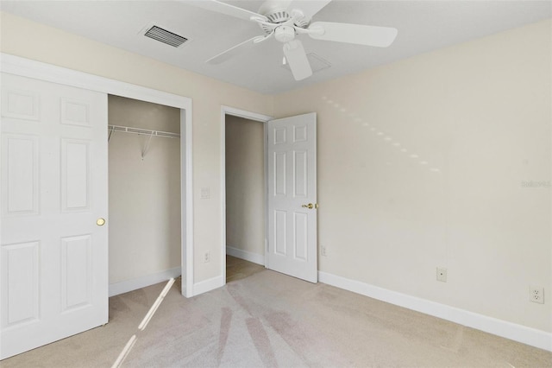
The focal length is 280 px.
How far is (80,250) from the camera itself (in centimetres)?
225

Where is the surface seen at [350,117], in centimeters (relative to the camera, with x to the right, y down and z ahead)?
(82, -74, 309)

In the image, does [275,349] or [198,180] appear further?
[198,180]

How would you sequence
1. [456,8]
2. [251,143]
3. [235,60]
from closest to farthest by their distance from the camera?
[456,8] < [235,60] < [251,143]

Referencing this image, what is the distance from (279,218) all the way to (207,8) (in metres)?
2.72

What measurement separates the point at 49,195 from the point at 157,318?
4.37ft

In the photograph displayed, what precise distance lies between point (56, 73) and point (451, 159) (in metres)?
3.27

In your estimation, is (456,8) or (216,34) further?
(216,34)

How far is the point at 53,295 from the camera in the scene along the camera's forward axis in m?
2.13

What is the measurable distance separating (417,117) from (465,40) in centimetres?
69

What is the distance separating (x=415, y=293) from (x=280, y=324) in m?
1.32

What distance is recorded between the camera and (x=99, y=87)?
7.66 ft

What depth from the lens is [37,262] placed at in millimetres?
2068

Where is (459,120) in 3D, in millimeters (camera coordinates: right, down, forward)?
(1571, -544, 2406)

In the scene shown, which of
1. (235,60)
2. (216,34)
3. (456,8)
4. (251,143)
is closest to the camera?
(456,8)

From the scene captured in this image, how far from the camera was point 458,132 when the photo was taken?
7.91 feet

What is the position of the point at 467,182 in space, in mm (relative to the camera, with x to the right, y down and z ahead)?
(1621, -11, 2371)

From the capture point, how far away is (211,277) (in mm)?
3162

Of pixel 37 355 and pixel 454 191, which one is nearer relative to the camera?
pixel 37 355

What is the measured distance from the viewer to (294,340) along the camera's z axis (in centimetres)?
214

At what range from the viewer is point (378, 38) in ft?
5.10

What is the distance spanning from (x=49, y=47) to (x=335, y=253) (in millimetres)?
3221

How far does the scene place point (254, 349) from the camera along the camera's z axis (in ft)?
6.66
